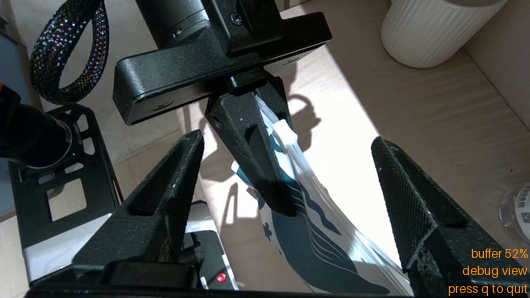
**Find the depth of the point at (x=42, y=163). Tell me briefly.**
Depth: 0.434 meters.

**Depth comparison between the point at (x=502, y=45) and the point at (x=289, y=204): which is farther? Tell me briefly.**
Probably the point at (x=502, y=45).

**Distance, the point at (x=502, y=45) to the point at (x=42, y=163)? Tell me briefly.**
About 0.646 meters.

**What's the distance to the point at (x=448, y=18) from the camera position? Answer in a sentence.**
It's roughly 0.251 meters from the lens.

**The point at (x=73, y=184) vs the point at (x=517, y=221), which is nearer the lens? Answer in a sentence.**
The point at (x=517, y=221) is closest.

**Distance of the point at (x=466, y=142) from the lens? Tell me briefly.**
Approximately 0.283 meters.

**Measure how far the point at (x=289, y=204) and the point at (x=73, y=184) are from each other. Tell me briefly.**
approx 0.462 meters

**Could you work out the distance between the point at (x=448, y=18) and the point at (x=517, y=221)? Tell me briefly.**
roughly 0.199 meters

